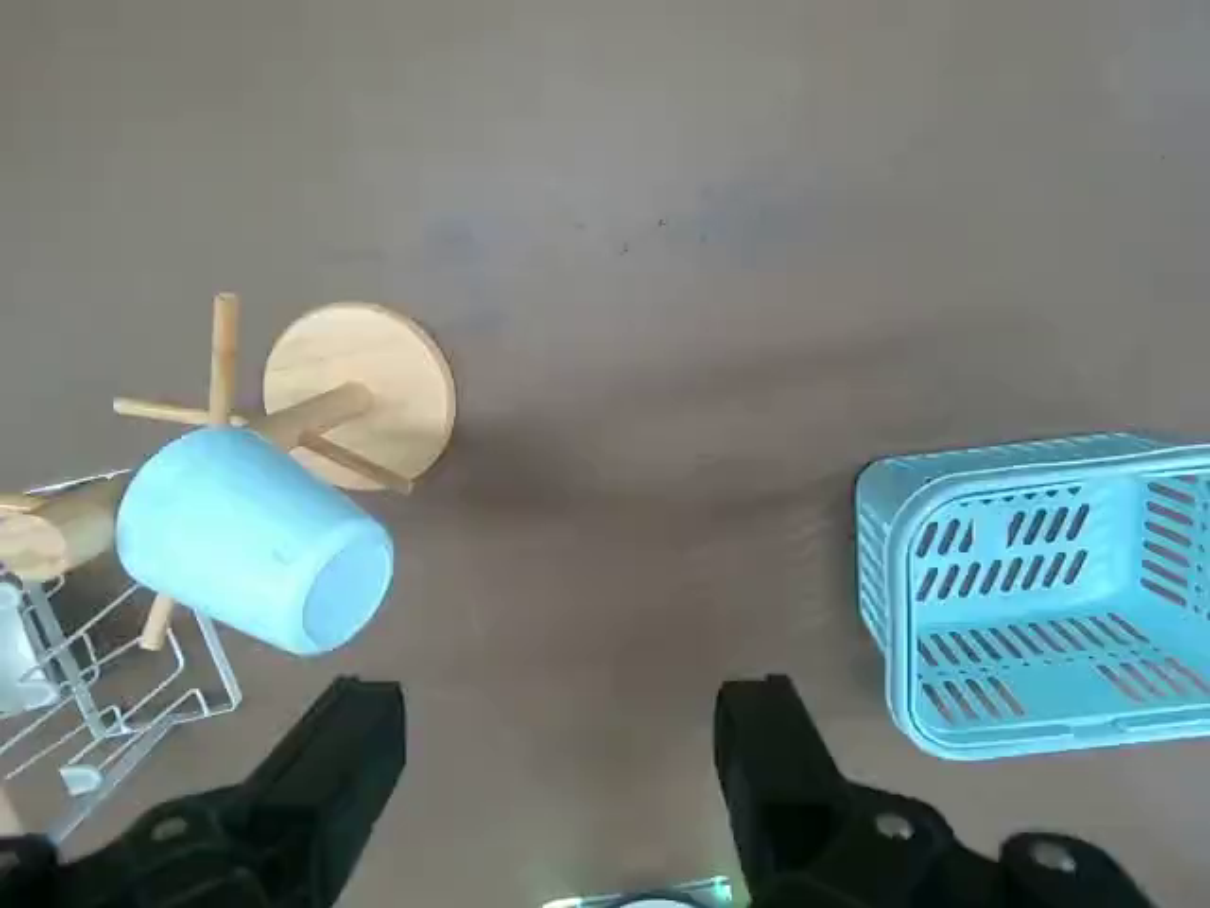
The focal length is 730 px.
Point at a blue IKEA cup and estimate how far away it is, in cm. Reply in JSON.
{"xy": [229, 528], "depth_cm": 26.7}
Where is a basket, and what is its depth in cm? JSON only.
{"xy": [1031, 572], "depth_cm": 61.5}
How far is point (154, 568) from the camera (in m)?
0.276
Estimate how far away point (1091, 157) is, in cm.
53.9
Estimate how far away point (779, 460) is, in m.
0.596
